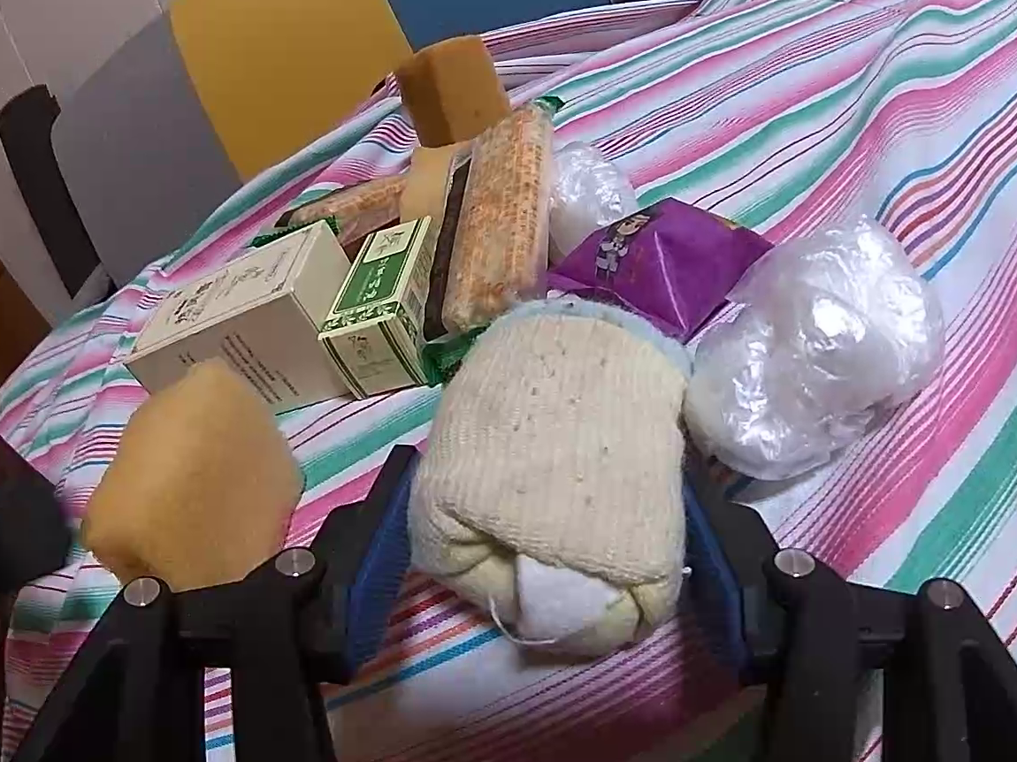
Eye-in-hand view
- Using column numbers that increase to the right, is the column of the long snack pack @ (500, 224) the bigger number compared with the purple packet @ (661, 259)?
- no
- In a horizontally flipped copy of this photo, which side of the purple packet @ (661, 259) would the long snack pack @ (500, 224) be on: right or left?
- right
